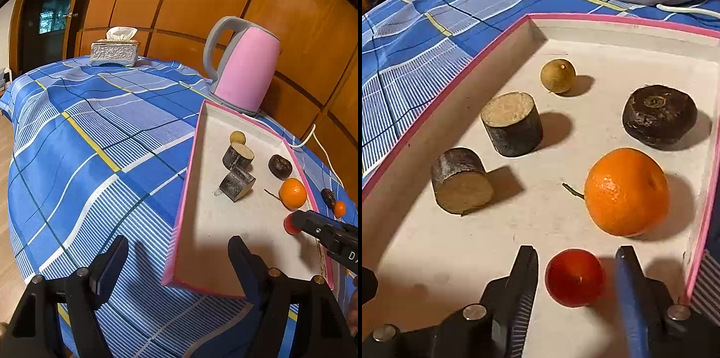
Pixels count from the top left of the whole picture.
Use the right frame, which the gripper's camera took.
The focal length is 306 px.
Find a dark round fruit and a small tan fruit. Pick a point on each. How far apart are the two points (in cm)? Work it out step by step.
Dark round fruit: at (660, 115), depth ≈ 16.7 cm
Small tan fruit: at (558, 76), depth ≈ 21.0 cm
Difference across the image ≈ 7.0 cm
Depth difference = 21.0 - 16.7 = 4.3 cm
Straight-line distance = √(difference across the image² + depth difference²) = √(7.0² + 4.3²) = 8.2 cm
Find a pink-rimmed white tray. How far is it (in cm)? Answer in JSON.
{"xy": [632, 25], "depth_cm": 23.7}
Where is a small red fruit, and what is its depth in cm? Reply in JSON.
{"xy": [574, 277], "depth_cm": 11.9}
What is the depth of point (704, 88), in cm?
20.8
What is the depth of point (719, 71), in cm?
20.2
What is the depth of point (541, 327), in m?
0.129
